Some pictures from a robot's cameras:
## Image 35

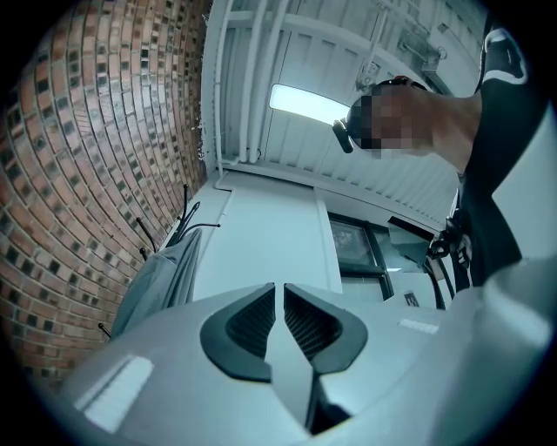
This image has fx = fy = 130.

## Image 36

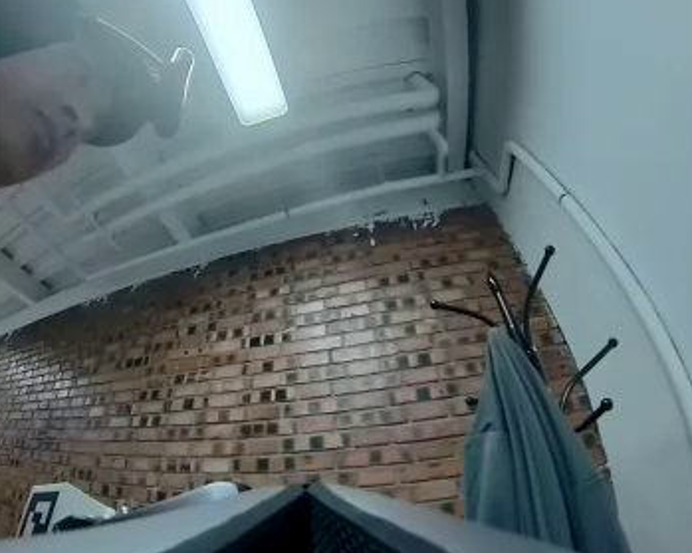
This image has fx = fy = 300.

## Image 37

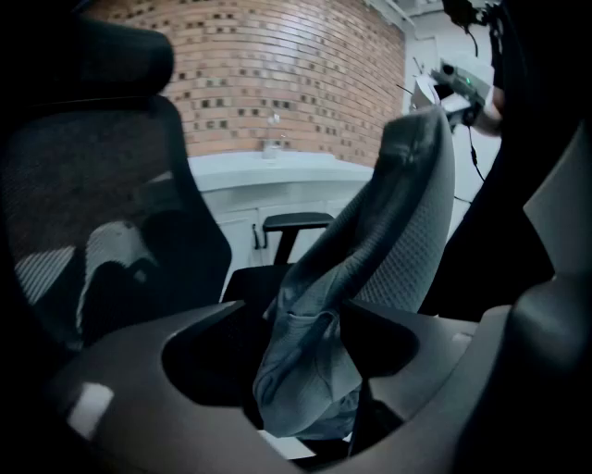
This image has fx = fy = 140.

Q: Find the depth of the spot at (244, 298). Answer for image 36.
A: 1.32 m
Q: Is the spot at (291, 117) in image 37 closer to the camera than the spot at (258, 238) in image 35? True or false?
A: true
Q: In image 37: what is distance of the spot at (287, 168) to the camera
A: 0.57 m
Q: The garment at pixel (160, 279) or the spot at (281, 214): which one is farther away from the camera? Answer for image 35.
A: the spot at (281, 214)
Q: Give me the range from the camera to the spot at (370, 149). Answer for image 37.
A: 1.04 m
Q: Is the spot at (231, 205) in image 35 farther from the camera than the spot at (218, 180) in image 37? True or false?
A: true
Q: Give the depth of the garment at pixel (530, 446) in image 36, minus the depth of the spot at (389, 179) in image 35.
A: -1.27 m
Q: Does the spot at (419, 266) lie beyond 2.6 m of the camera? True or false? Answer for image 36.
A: false
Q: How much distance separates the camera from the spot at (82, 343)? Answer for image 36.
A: 1.36 m
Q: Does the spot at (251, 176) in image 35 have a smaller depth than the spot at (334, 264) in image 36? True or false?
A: false
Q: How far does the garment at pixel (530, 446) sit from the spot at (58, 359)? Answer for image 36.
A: 2.29 m
